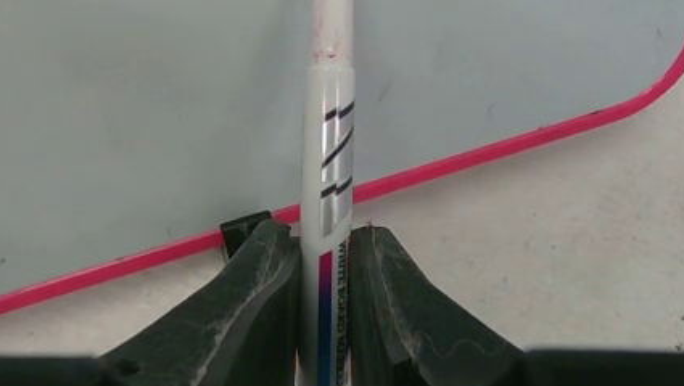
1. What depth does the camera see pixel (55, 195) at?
about 16 centimetres
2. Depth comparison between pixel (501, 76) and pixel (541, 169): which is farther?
pixel (541, 169)
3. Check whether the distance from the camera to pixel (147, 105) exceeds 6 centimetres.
yes
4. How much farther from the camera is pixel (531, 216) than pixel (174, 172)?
about 6 centimetres
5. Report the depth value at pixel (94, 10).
about 13 centimetres
